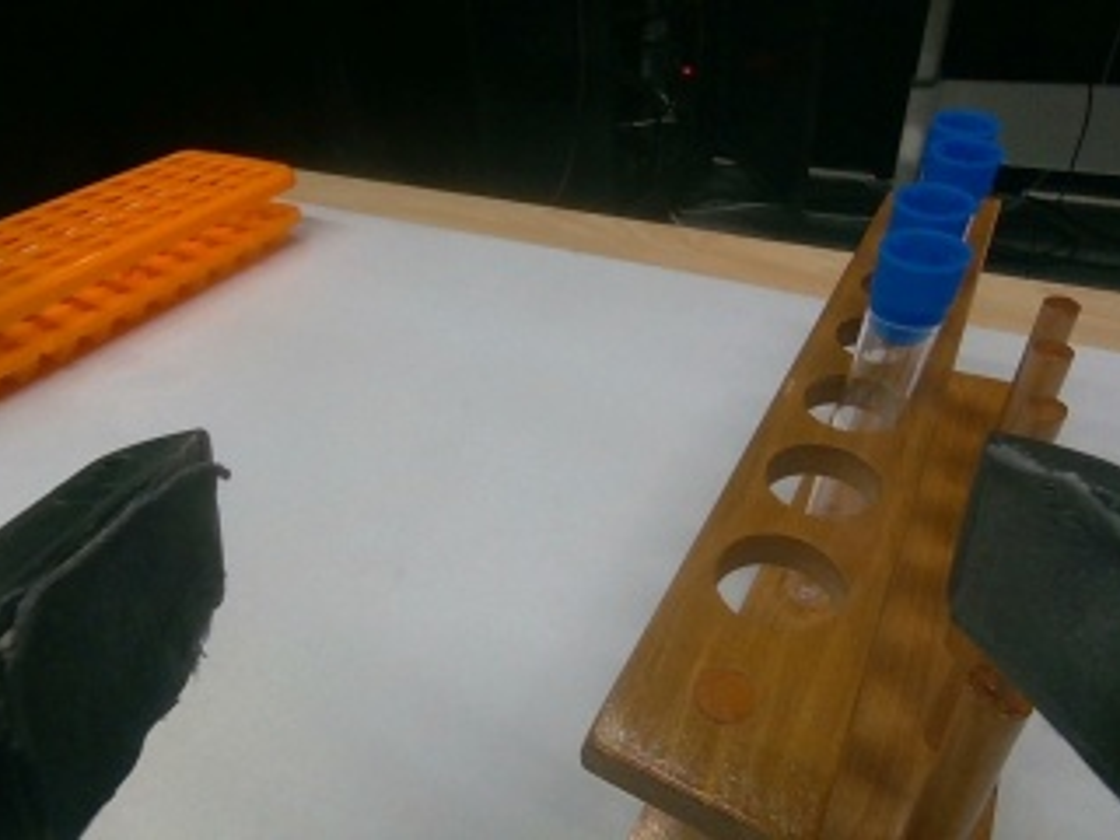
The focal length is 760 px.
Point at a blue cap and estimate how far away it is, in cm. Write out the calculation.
Pixel: (922, 253)
Endpoints: (905, 341), (930, 231)
Size in pixels = sqrt((930 - 905)**2 + (341 - 231)**2) = 113 px
Physical size ~ 2.2 cm
Depth = focal length * physical size / size in pixels = 760 * 2.2 / 113 = 14.8 cm
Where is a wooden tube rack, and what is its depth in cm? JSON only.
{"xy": [810, 715], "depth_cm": 11.5}
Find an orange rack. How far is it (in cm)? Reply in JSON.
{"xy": [71, 271], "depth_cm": 40.0}
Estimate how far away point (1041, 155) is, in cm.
141.6
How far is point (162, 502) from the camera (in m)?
0.075
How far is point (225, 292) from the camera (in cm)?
46.4
